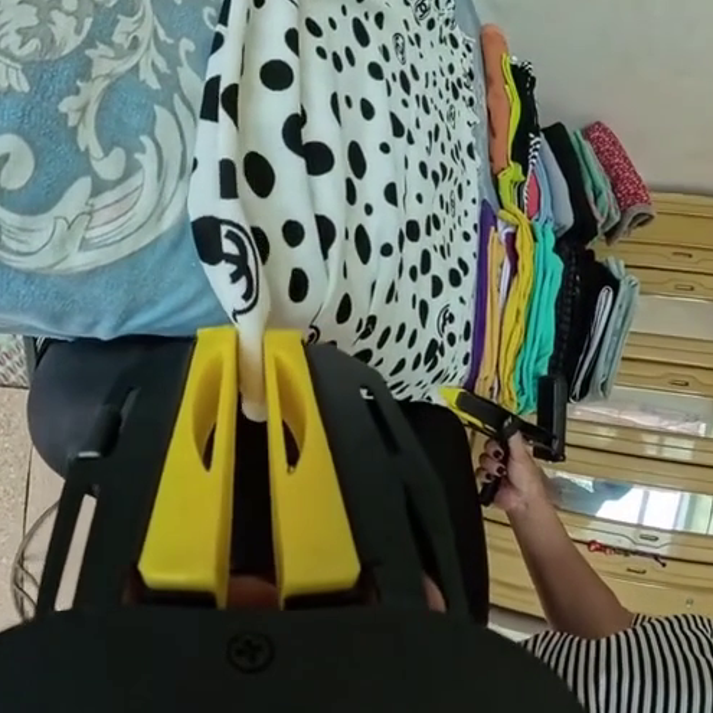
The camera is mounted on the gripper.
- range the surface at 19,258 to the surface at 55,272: 2.1 centimetres
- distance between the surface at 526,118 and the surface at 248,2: 119.1 centimetres
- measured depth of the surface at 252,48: 23.3 centimetres
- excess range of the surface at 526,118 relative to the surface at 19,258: 97.5 centimetres
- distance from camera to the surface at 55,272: 15.6 centimetres
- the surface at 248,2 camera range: 21.5 centimetres
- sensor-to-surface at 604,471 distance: 212.6 centimetres
